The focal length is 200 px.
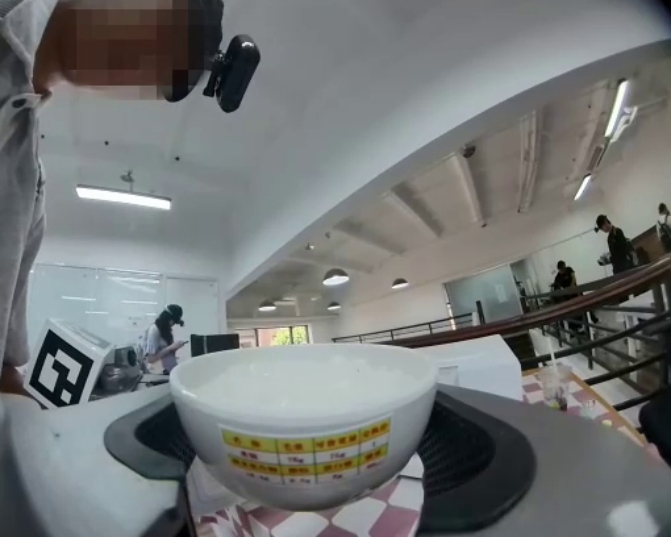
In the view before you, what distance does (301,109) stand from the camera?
2231mm

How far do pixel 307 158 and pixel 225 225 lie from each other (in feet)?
8.375

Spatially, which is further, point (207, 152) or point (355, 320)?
point (355, 320)

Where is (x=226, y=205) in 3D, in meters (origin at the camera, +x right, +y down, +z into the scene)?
(-2.048, -1.234, 3.401)

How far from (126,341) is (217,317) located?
154.7 centimetres

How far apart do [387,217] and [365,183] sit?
371.4 centimetres

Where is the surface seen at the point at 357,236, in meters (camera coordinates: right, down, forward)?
(0.566, -0.833, 5.158)

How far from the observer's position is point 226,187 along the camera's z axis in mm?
2945

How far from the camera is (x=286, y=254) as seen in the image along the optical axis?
246.2cm

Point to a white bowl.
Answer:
[304, 409]

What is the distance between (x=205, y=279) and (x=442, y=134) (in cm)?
381.7

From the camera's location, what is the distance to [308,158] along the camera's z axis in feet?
6.963

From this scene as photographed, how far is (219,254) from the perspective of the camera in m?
3.461

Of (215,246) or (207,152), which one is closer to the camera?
(207,152)

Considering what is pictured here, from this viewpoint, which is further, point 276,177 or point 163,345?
point 276,177

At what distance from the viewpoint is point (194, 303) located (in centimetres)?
287.5

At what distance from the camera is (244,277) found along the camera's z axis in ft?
9.474

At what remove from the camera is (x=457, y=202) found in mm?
4668
